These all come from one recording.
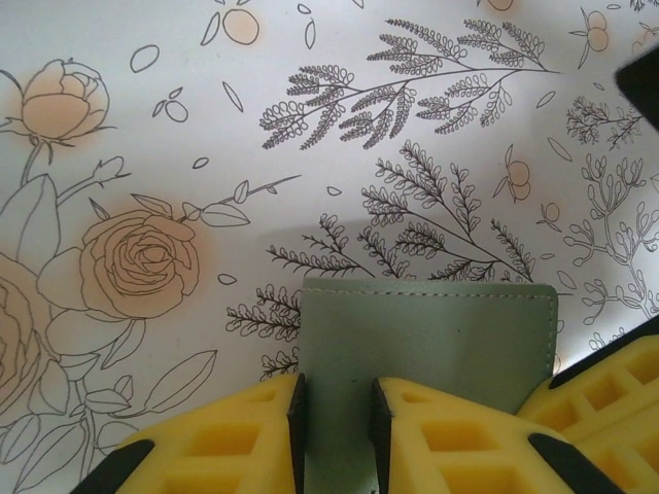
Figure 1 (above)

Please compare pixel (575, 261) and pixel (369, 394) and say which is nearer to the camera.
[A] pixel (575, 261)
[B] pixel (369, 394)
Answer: B
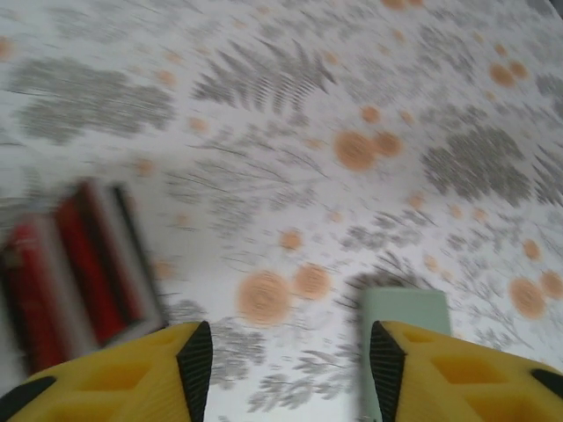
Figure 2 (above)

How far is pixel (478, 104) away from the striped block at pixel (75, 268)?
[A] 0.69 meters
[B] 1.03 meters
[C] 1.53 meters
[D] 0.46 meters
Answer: D
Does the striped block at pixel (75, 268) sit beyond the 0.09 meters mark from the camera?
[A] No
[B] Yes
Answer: B
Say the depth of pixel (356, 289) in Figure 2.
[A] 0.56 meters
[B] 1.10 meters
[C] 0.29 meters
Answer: C
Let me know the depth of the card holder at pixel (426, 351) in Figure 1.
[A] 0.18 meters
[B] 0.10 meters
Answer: B
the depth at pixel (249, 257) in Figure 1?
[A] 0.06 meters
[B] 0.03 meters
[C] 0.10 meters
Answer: C
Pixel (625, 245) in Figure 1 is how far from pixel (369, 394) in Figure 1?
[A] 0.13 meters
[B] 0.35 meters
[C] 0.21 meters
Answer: A
